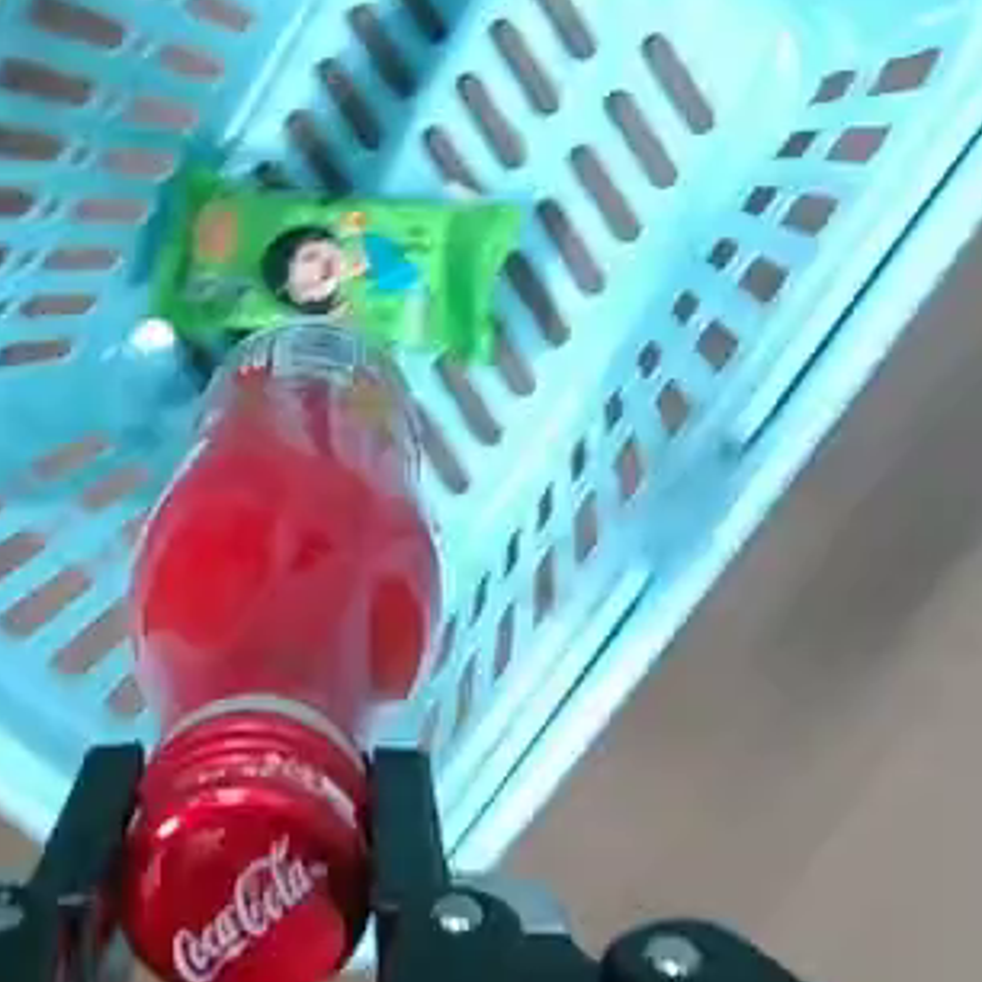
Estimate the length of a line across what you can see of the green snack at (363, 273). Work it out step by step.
Physical size ≈ 11.9 cm
Endpoints: (159, 247), (496, 290)
Size in the image = √((496 − 159)² + (290 − 247)²) = 340 px
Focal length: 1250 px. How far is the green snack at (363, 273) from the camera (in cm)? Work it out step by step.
Distance from the camera = focal length × physical size ÷ size in the image = 1250 × 11.9 ÷ 340 = 43.8 cm
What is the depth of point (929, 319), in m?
0.413
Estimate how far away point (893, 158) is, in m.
0.257
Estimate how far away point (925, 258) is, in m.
0.244
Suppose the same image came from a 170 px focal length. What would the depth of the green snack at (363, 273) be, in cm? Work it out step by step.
Distance from the camera = focal length × physical size ÷ size in the image = 170 × 11.9 ÷ 340 = 6.0 cm
